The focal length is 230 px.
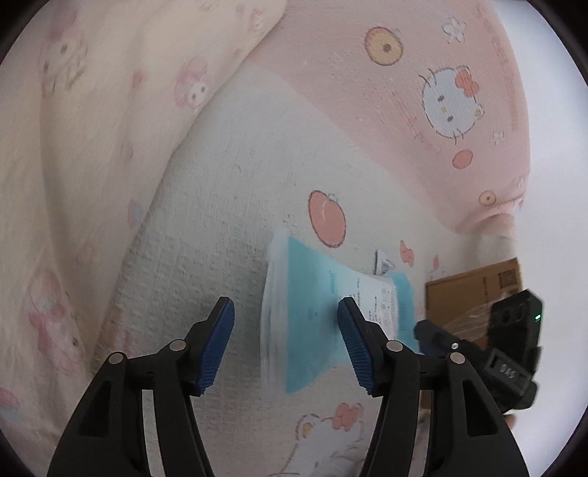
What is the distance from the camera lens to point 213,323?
0.086 meters

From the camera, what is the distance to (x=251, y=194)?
6.54 inches

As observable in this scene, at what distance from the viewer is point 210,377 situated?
0.068 m

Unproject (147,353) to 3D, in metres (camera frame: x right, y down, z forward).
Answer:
(-0.077, 0.059, 0.094)

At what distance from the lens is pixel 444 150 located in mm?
381

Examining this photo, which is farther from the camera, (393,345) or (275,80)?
(275,80)

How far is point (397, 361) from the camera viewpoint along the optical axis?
65mm

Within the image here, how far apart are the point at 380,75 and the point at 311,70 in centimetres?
11.5

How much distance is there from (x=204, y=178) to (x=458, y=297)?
0.401 meters

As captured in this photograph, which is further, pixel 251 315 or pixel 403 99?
pixel 403 99

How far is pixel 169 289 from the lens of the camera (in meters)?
0.113

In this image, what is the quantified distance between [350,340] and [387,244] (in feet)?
0.743

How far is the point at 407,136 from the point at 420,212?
0.573ft

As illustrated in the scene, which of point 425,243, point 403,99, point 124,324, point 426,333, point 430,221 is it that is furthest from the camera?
point 430,221

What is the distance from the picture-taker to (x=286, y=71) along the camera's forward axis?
22.8 cm

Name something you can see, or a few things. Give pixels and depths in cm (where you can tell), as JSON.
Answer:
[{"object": "cardboard box", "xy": [474, 290], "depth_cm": 27.6}, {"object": "blue packet", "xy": [312, 312]}]

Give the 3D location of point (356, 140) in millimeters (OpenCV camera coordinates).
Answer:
(99, -157, 304)

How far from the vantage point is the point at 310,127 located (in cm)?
24.0
